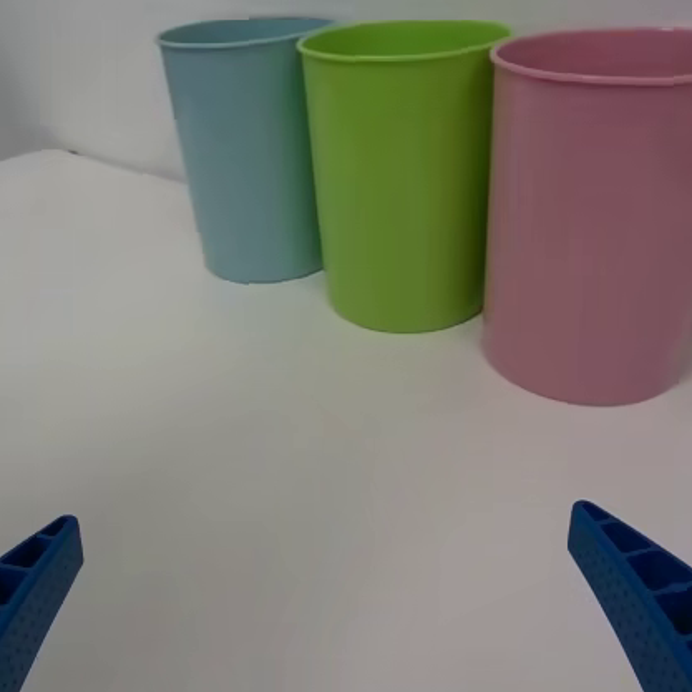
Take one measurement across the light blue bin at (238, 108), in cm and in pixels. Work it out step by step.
True size ≈ 26.0 cm
Edges: (243, 20), (243, 281)
Apparent size = 281 - 20 = 261 px
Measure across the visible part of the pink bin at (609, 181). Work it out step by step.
True size ≈ 26.5 cm
Edges: (599, 404), (612, 31)
Apparent size = √((612 - 599)² + (404 - 31)²) = 373 px
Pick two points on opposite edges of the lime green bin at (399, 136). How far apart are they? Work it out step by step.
True size ≈ 26.4 cm
Edges: (404, 22), (404, 331)
Apparent size = 331 - 22 = 309 px
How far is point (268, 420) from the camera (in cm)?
47.6
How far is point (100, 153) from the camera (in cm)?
101.1
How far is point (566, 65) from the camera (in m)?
0.469
